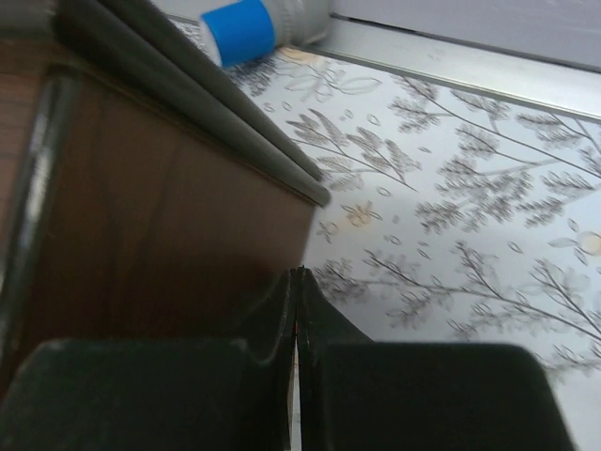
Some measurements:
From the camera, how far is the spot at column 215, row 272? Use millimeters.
109 mm.

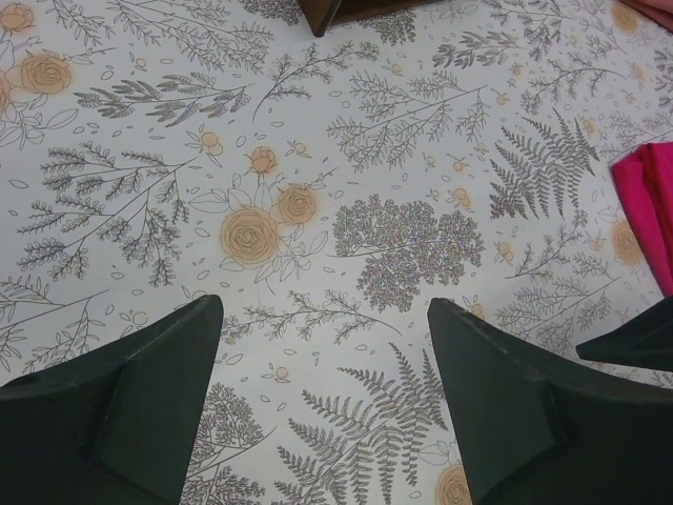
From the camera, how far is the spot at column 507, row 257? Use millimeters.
348 mm.

